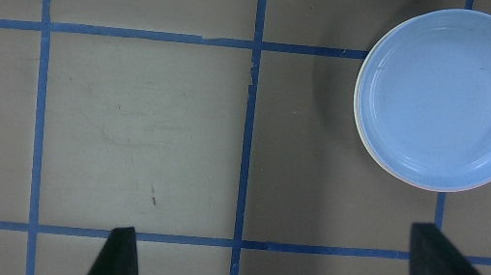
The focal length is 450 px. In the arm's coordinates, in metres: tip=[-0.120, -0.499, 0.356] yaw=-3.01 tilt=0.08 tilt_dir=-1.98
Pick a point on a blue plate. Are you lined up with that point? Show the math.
Blue plate: pixel (448, 97)
Where the gripper would land: (235, 111)
Gap right in the picture ~ 0.248 m
Gap up in the picture ~ 0.009 m
Picture right, in the arm's axes = (cos(yaw), sin(yaw)) = (cos(-3.01), sin(-3.01)) = (-0.991, -0.131)
Picture up, in the arm's axes = (-sin(yaw), cos(yaw)) = (0.131, -0.991)
Move = gap right * picture right + gap up * picture up = 0.248 * (-0.991, -0.131) + 0.009 * (0.131, -0.991) = (-0.245, -0.041) m
Target = tip + move = (-0.120, -0.499) + (-0.245, -0.041) = (-0.365, -0.540) m
Distance to move = sqrt((-0.245)**2 + (-0.041)**2) = 0.248 m
Lined up (within 0.02 m)? 0.248 >= 0.02, so no
